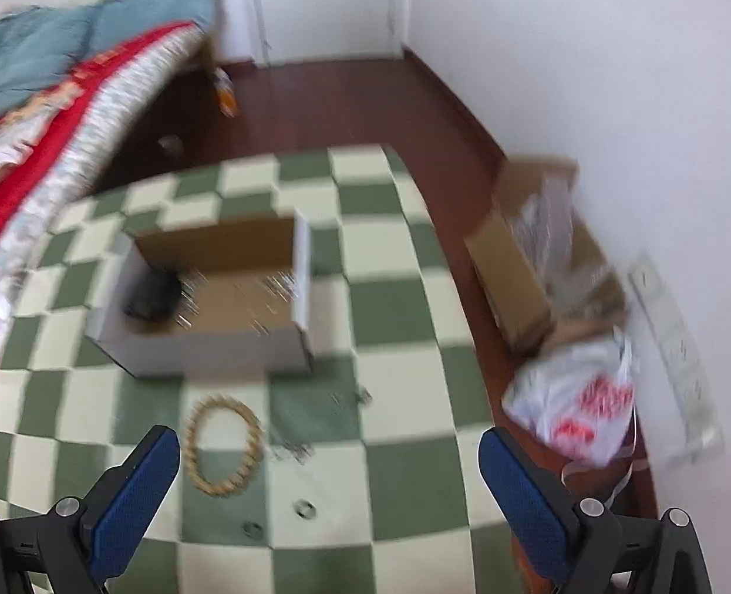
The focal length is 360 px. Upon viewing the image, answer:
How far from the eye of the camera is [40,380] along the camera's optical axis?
0.273m

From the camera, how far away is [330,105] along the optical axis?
152.5 cm

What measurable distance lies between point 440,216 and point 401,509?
96.7 centimetres

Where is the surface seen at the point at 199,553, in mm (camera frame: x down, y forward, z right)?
(198, 205, -125)

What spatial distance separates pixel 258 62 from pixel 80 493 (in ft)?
8.079

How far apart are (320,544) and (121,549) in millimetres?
210

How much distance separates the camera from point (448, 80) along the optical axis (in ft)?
5.048

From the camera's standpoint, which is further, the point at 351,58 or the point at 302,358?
the point at 351,58

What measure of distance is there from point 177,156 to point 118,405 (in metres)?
1.359

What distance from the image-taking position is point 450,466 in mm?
259

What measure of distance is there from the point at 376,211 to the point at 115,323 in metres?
0.307

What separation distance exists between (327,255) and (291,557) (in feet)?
0.950

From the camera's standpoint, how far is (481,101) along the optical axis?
127.1cm

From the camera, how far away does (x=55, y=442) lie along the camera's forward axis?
23.7cm

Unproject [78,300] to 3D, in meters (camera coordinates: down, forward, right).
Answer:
(-0.003, 0.337, -0.344)

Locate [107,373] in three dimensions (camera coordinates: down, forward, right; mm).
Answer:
(72, 288, -256)

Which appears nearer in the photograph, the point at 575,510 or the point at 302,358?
the point at 575,510

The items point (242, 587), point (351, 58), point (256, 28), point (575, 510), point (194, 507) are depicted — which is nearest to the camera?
point (575, 510)

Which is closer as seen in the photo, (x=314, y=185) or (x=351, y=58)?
(x=314, y=185)

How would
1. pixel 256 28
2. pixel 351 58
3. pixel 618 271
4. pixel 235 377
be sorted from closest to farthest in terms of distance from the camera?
pixel 235 377 → pixel 618 271 → pixel 256 28 → pixel 351 58

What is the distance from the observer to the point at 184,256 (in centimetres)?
33.1

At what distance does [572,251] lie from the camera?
2.684ft

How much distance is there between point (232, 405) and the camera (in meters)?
0.278
